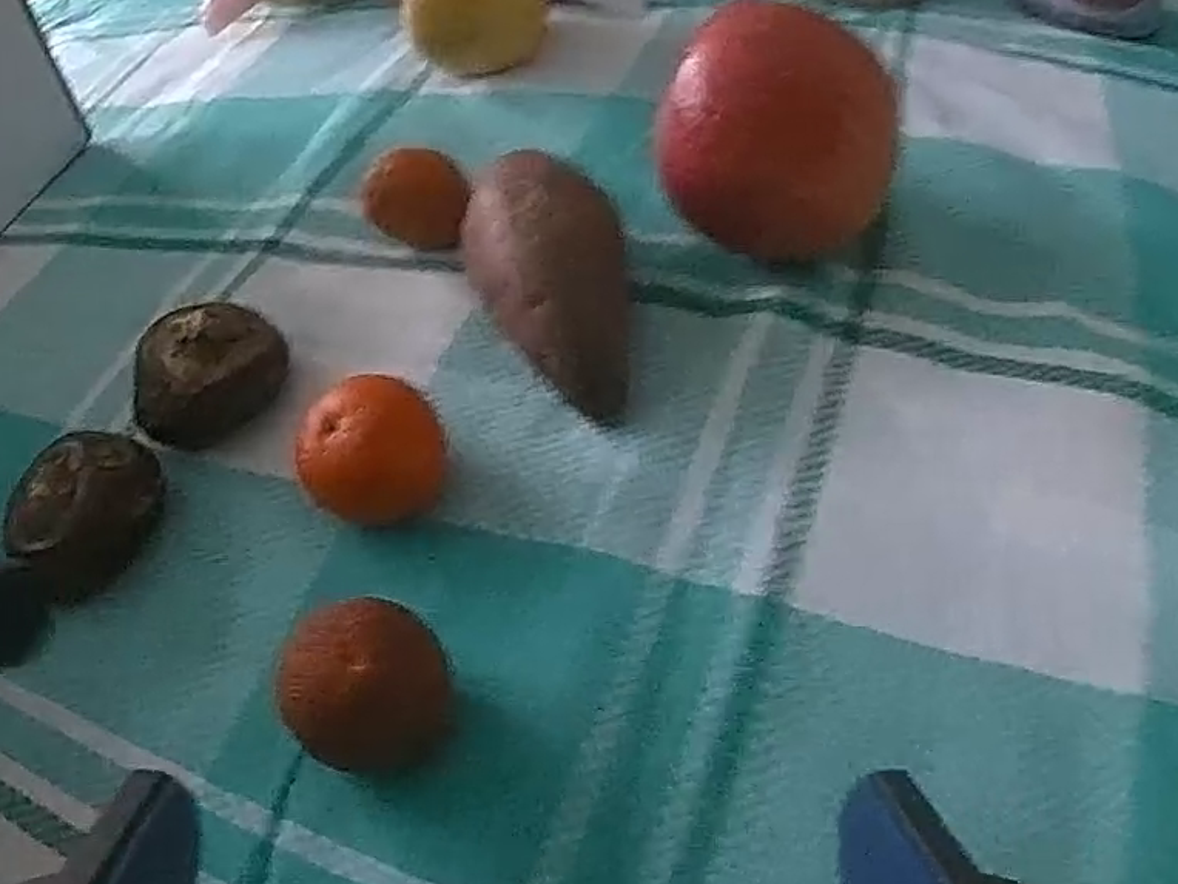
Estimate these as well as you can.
Between the small orange at pixel column 366, row 445 and the orange-red round fruit at pixel column 777, row 110, which is wider in real life?
=> The orange-red round fruit
Does the width of the sweet potato fall short of 60mm?
=> Yes
For the orange-red round fruit at pixel column 777, row 110 to end up horizontally centred in the image, which way sideways does it need to move?
=> Left
in the image, relative to the small orange at pixel column 366, row 445, is the sweet potato left or right?
=> Right
